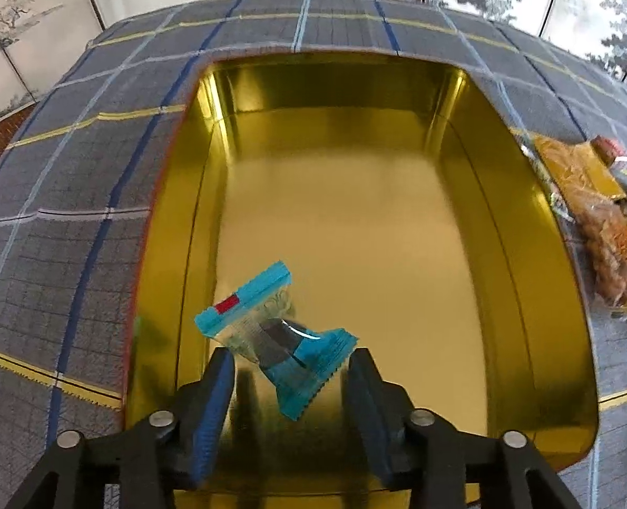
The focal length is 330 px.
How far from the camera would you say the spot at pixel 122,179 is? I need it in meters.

0.19 metres.

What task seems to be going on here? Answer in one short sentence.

The gripper seems to be picking up a small packet from the container or placing it there.

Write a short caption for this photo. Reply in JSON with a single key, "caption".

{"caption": "A robot gripper reaching into a shiny container on a plaid cloth, with a small wrapped item between its fingers"}

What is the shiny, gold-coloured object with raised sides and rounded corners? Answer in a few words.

An open tray or tin

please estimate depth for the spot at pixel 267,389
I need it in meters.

Approximately 0.13 metres.

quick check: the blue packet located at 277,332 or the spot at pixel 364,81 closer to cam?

The closer one is the blue packet located at 277,332.

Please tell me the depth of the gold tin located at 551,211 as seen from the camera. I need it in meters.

0.12 metres or so.

